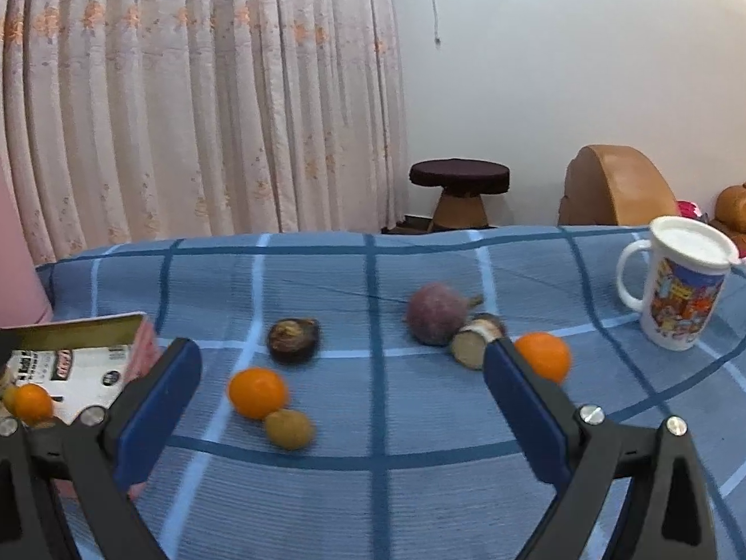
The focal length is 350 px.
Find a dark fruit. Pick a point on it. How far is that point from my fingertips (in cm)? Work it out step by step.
Where the fingertips would meet: at (342, 340), depth ≈ 12.9 cm
Dark fruit: at (293, 339), depth ≈ 25.7 cm
Forward = object depth - fingertip depth = 25.7 - 12.9 = 12.8 cm
Right of the fingertips ≈ -3.5 cm
Down from the fingertips ≈ 3.6 cm
Distance = sqrt(forward^2 + right^2 + down^2) = sqrt(12.8^2 + (-3.5)^2 + 3.6^2) = 13.7 cm
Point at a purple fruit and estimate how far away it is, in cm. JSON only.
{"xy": [436, 314], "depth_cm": 24.7}
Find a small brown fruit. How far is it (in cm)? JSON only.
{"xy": [289, 428], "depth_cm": 18.0}
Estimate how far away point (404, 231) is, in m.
2.450
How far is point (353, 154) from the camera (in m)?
2.023
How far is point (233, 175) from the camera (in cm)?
133.7
